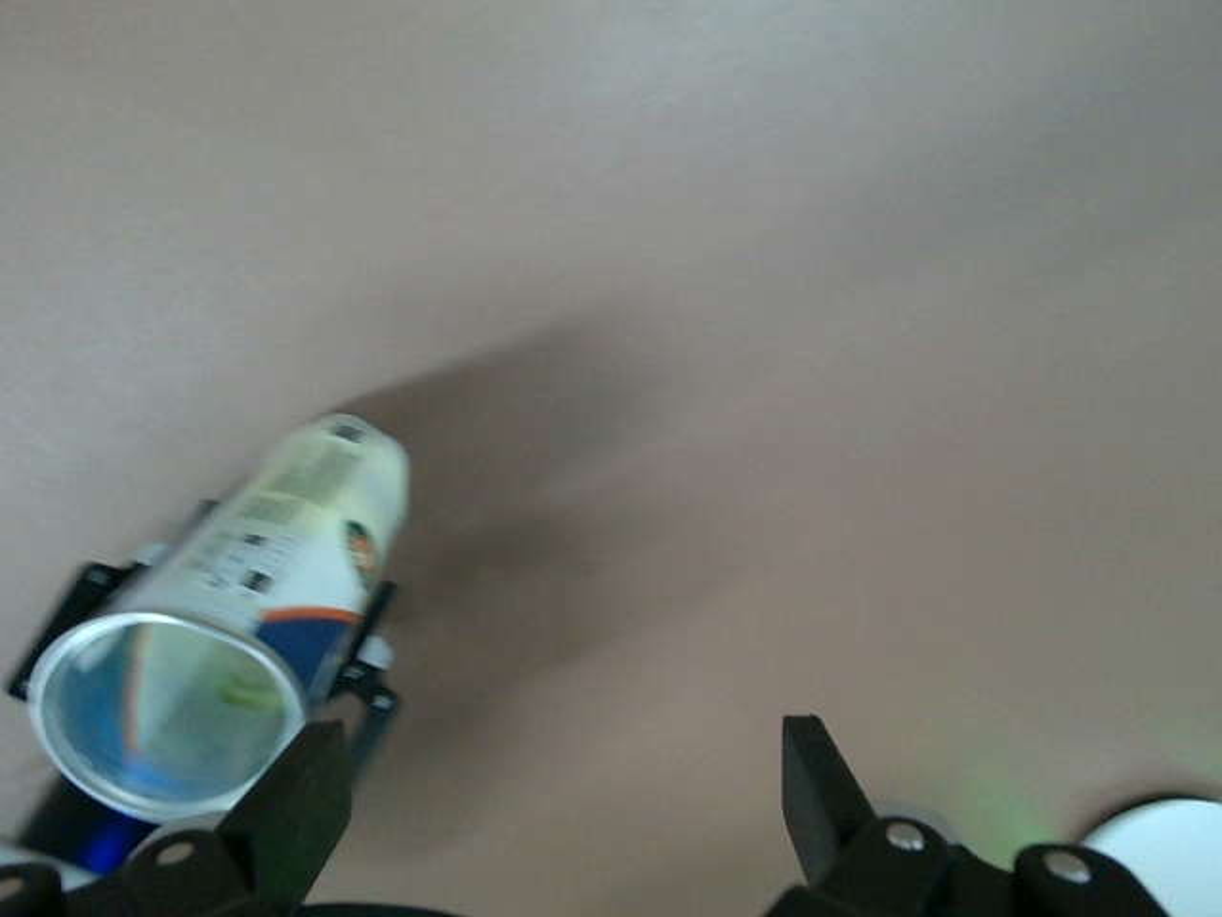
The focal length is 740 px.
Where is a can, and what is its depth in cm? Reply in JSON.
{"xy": [167, 698], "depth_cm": 25.3}
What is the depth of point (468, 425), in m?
0.403
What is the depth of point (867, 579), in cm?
45.9
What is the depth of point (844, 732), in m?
0.502
